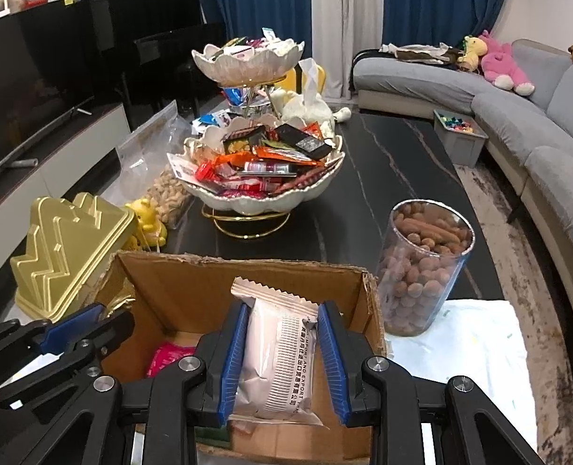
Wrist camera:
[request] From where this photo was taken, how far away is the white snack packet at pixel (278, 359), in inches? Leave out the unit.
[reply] 4.2
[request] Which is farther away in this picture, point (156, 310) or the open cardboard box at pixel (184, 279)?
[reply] point (156, 310)
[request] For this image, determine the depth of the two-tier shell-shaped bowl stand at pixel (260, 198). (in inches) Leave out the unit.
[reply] 15.9
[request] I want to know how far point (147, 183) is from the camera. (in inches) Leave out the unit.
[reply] 18.5
